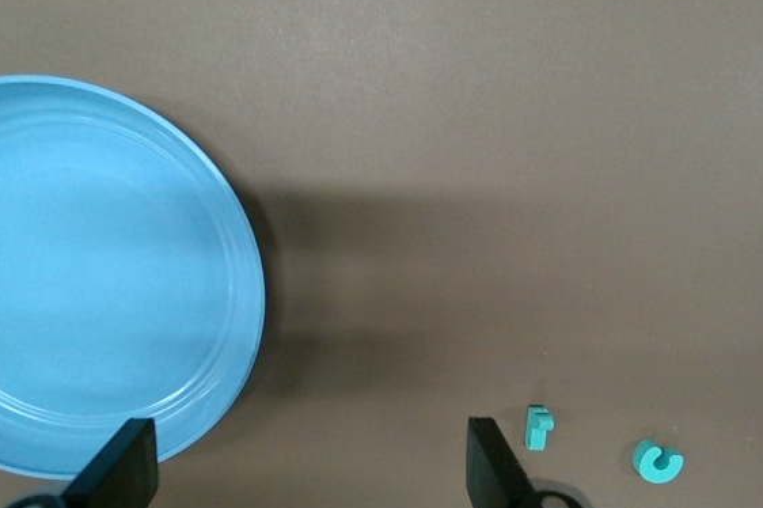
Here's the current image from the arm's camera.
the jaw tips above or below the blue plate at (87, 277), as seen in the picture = below
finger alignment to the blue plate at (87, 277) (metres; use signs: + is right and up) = -0.121, 0.029
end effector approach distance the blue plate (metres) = 0.105
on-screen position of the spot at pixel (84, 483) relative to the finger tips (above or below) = below
